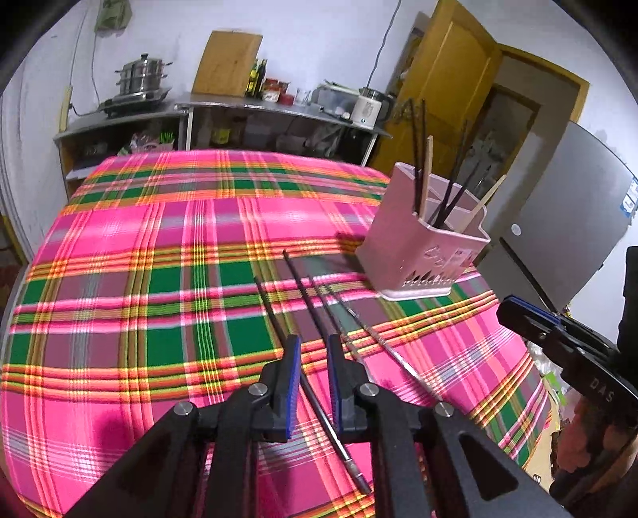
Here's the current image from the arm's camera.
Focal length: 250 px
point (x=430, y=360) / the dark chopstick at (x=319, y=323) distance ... 136 mm
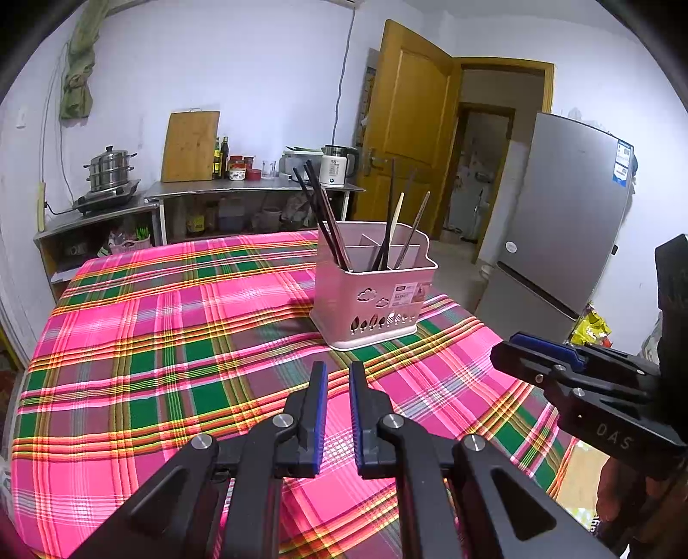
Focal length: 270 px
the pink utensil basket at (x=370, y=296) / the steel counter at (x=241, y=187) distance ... 1138 mm
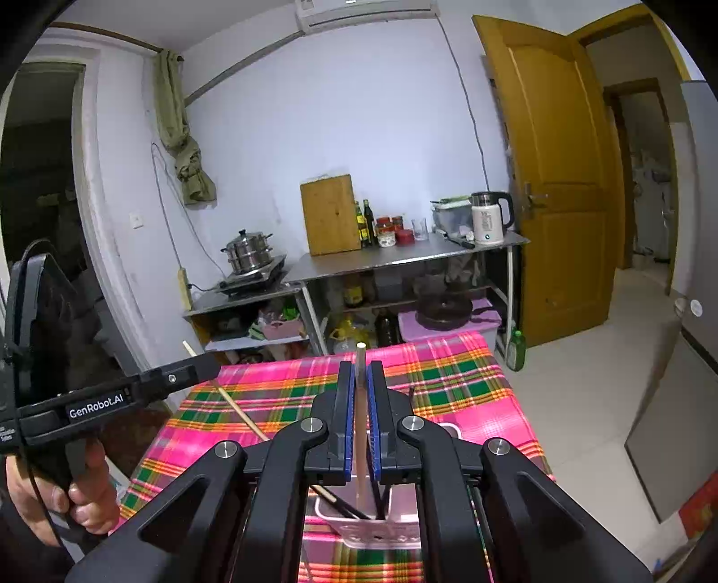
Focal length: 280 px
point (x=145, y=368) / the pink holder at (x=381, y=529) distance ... 1506 mm
